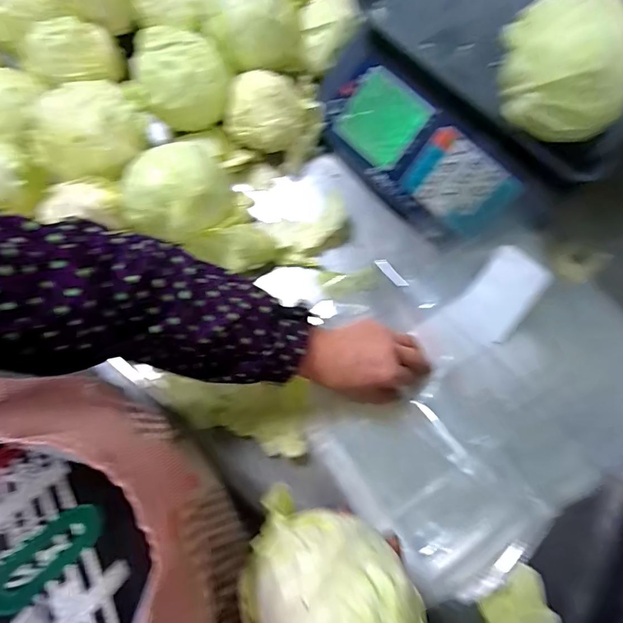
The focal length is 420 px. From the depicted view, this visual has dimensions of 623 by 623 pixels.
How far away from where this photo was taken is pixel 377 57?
472 mm

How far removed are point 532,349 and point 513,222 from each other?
0.142m

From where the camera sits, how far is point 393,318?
19.36 inches

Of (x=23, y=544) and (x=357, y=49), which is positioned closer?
(x=23, y=544)

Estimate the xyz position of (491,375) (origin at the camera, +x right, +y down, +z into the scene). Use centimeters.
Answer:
(19.9, 6.9, 45.0)

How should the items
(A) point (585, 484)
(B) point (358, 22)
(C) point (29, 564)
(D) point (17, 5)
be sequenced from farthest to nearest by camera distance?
1. (D) point (17, 5)
2. (B) point (358, 22)
3. (A) point (585, 484)
4. (C) point (29, 564)

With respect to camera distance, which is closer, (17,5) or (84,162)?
(84,162)

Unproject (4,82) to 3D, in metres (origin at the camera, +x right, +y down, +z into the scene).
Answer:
(-0.376, -0.284, 0.527)

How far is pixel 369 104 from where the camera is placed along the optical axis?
19.53 inches

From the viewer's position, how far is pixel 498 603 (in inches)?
16.44

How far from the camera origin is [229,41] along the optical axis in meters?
0.520

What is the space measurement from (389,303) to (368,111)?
9.40 inches

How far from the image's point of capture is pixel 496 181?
0.442 meters

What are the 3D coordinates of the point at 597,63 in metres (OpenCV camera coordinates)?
(0.237, -0.206, 0.320)

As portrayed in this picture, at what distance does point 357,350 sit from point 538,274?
224mm

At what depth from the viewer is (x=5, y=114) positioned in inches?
20.33

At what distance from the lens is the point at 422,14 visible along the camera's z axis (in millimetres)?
453

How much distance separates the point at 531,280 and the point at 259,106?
37.9 centimetres

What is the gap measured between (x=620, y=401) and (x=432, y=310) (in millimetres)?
225

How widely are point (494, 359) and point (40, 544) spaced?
41.1 centimetres

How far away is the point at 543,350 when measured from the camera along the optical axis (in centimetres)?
44.2

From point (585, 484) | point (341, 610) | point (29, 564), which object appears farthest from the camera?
point (585, 484)

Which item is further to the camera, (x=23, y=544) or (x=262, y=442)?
(x=262, y=442)
